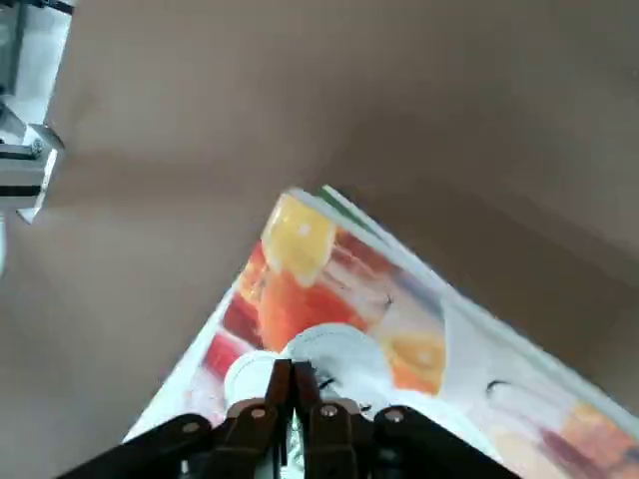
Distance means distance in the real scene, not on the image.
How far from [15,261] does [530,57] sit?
434mm

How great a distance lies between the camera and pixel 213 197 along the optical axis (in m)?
0.247

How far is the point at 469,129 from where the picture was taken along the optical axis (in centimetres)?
17.7

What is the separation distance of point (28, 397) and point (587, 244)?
0.482 m

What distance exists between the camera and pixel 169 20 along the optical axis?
0.247m

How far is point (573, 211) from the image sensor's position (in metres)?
0.163

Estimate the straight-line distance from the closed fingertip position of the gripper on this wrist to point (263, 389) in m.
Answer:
0.030

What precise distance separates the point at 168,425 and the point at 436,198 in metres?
0.146

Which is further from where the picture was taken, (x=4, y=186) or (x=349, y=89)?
(x=4, y=186)

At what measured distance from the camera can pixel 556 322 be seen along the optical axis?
170mm

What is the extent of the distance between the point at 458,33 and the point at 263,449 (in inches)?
7.19

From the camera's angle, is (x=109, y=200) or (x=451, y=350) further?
(x=109, y=200)

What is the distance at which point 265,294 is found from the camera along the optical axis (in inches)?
7.35

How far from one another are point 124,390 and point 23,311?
14.4 centimetres

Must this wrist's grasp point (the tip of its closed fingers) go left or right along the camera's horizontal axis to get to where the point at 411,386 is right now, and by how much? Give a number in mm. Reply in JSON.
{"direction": "right", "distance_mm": 47}

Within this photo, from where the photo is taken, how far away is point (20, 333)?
1.217 ft

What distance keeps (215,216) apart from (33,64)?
22.6 centimetres

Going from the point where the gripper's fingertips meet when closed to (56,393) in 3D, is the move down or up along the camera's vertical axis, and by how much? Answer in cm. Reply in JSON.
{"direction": "down", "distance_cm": 8.7}

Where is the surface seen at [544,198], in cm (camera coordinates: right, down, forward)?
(9.7, -1.9, 16.7)

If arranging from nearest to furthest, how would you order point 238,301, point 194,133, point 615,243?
point 615,243 → point 238,301 → point 194,133

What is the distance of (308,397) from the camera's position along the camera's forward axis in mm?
119

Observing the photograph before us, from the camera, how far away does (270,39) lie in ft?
0.710

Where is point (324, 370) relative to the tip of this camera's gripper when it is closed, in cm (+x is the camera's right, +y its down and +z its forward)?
(1.0, -0.1, 0.3)

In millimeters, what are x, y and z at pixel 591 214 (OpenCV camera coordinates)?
(113, -11, 160)

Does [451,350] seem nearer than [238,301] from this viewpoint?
Yes

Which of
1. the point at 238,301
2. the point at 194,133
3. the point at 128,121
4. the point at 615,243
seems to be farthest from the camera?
the point at 128,121

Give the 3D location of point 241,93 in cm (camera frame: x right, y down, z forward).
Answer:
(-4.7, -8.8, 22.9)
